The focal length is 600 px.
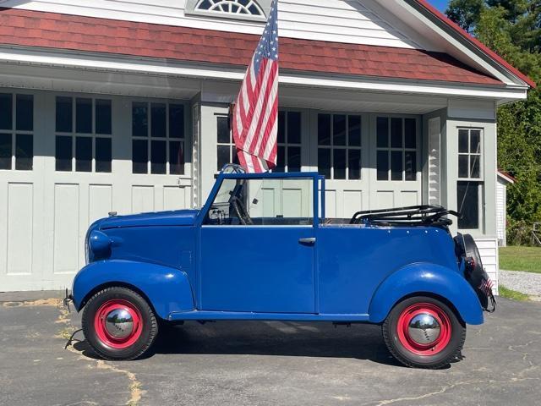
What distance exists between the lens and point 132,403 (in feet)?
14.2

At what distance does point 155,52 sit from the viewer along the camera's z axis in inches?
318

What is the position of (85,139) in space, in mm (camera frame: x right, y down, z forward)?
(-2755, -939, 9008)

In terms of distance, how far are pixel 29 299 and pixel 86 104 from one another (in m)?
2.93

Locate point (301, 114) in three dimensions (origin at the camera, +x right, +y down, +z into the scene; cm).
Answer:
(50, -144, 987)

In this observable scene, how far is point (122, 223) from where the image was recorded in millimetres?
5695

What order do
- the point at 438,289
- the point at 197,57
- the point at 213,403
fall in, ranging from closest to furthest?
1. the point at 213,403
2. the point at 438,289
3. the point at 197,57

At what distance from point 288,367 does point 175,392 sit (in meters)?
1.17

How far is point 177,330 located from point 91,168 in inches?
131

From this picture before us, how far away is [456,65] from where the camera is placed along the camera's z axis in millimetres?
9664

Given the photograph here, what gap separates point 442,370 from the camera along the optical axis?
531 centimetres

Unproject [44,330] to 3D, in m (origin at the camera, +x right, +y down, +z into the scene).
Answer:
(-2.50, 1.40, 6.67)

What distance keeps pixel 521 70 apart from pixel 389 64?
2582cm

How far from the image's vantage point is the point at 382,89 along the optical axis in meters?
8.90

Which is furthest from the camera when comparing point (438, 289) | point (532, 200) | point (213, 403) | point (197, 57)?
point (532, 200)

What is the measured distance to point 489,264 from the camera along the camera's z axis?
31.2ft

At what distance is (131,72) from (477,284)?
5.16 metres

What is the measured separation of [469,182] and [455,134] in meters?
0.82

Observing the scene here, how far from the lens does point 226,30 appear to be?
9117 mm

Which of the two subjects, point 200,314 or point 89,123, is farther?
point 89,123

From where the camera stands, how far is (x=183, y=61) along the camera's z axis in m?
8.09

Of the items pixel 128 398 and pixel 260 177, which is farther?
pixel 260 177

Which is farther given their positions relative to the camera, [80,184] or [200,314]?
[80,184]
